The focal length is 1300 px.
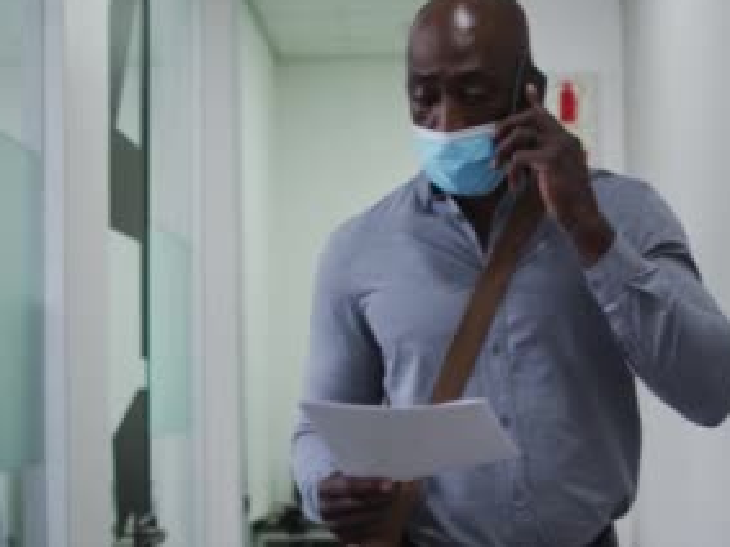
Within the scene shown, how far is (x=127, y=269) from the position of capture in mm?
3302

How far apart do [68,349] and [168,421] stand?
1.31 meters

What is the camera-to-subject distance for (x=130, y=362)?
3.30 metres

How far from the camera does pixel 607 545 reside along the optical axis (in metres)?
1.40

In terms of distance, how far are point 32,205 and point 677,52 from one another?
1610 millimetres

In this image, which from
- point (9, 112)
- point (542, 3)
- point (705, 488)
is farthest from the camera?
point (542, 3)

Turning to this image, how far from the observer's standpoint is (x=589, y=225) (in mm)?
1242

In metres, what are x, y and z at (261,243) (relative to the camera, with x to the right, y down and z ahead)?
(-0.45, -0.13, 5.79)

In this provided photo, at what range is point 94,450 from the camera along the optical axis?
8.80 ft

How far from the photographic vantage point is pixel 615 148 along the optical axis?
4.20 m

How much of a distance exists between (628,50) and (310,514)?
119 inches

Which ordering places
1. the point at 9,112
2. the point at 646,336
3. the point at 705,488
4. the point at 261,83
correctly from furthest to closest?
the point at 261,83 → the point at 705,488 → the point at 9,112 → the point at 646,336

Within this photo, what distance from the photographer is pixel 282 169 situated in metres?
6.39

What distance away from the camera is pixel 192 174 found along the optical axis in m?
4.17

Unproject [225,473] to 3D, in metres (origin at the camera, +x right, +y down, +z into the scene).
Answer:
(-0.43, 0.63, 4.19)

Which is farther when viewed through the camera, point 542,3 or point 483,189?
point 542,3

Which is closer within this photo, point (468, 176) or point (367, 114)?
point (468, 176)

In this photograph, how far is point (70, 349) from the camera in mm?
2532

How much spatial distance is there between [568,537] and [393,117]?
5.18 meters

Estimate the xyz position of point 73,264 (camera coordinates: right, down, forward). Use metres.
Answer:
(-0.55, -0.02, 2.55)

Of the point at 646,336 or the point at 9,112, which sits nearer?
the point at 646,336

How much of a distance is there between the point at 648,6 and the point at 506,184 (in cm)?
239

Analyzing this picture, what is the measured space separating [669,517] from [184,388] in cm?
152
